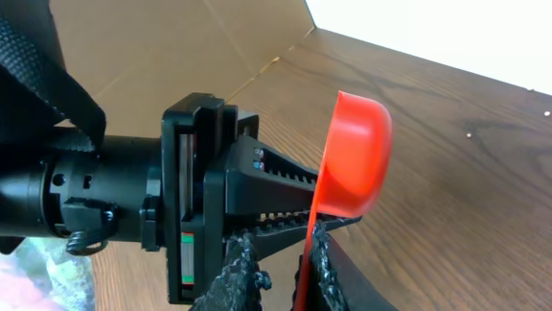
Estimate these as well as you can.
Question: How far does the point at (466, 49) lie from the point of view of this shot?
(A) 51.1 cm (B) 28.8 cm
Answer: A

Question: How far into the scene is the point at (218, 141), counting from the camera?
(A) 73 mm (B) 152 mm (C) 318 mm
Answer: B

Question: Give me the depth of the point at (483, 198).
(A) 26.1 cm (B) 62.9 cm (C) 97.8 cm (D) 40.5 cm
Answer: D

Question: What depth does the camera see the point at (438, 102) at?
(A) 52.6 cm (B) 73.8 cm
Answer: A

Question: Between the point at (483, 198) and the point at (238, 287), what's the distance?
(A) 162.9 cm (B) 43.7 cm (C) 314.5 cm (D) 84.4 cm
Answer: B

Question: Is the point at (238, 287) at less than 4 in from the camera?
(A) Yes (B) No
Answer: A

